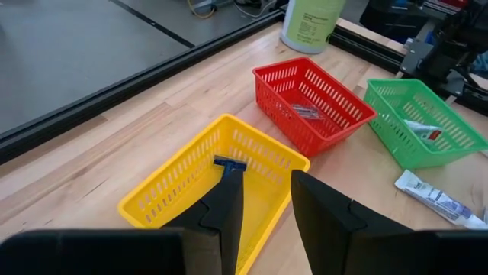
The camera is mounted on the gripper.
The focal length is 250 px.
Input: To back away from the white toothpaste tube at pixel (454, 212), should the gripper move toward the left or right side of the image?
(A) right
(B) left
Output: B
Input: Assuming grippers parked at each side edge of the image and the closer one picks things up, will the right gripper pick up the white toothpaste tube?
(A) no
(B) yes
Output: B
